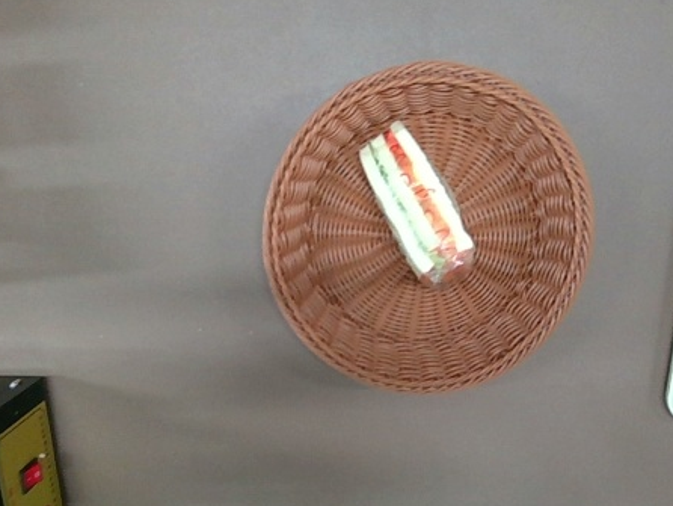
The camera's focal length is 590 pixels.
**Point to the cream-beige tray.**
I can't spot any cream-beige tray.

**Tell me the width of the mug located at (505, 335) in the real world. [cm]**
I'd need a view that shows the mug, and this one doesn't.

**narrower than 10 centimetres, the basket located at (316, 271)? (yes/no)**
No.

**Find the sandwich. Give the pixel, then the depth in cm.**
(415, 201), 47.4 centimetres

